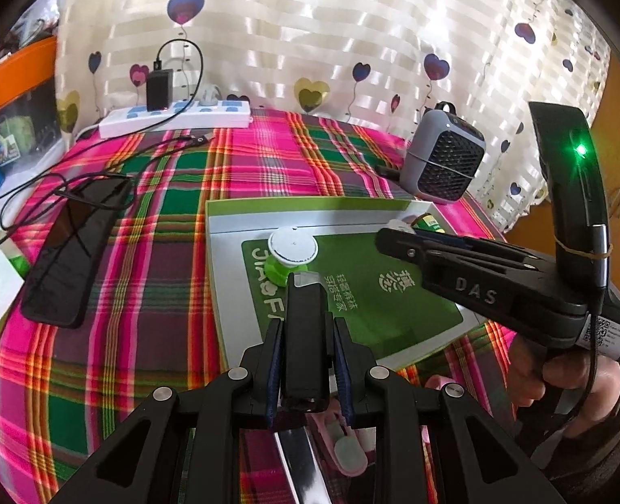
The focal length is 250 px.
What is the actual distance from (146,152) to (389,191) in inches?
12.94

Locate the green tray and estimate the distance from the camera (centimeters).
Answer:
[220, 269], 17.6 centimeters

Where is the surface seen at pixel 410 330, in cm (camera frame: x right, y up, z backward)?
(8.2, -6.3, -18.4)

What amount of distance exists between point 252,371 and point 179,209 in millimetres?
180

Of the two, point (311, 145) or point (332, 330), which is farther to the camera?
point (311, 145)

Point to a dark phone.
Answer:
(75, 249)

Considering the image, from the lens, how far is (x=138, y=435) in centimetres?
4.2

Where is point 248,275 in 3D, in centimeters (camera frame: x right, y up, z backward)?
(-4.5, -1.7, -17.9)

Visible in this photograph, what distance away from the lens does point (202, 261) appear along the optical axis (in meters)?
0.18

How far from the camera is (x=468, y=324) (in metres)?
0.20

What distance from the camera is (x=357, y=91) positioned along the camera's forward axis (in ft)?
1.41

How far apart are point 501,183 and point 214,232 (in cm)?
96.6

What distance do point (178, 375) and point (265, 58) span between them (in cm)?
47.5

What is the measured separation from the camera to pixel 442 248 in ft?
0.40

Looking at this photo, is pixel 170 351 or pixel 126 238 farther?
pixel 126 238

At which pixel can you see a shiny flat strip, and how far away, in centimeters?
[300, 463], 10.0 centimeters

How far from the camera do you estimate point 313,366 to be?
94mm

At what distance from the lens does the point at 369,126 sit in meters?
0.50

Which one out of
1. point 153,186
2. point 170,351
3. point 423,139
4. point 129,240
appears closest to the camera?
point 170,351

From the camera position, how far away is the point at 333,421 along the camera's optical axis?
11.1 centimetres
